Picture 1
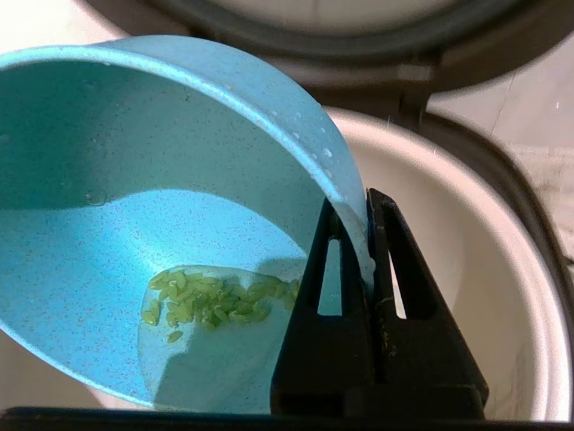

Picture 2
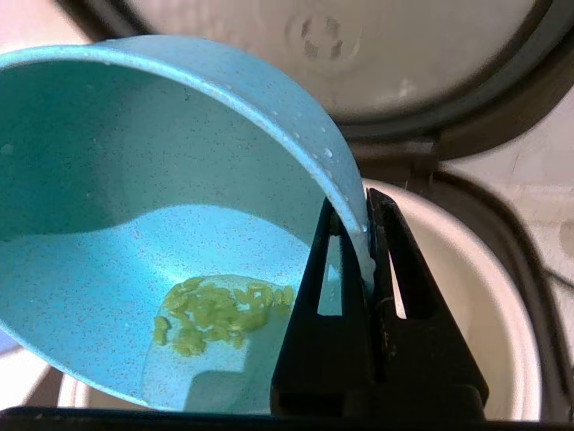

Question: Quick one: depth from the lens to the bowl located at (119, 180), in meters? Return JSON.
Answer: {"result_m": 0.159}

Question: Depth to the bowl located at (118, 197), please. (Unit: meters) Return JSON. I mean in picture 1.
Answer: {"result_m": 0.166}

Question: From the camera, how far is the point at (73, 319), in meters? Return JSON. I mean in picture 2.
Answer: {"result_m": 0.156}

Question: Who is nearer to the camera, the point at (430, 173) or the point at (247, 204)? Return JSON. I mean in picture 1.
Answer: {"result": "point at (247, 204)"}

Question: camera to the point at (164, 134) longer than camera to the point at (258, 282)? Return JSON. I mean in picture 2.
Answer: {"result": false}

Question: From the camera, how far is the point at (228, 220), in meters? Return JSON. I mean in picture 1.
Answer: {"result_m": 0.170}

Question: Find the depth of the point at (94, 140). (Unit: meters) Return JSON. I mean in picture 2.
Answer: {"result_m": 0.144}

